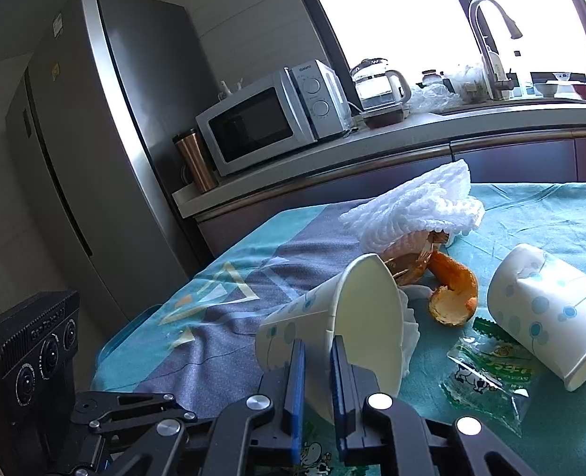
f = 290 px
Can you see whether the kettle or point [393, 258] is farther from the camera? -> The kettle lies farther out.
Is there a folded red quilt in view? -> no
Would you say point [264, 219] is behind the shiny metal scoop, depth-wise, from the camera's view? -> No shiny metal scoop in view, so I can't say.
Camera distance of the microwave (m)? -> It's roughly 0.829 m from the lens.
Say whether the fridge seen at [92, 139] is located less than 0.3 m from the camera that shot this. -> no
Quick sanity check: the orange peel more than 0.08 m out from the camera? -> yes
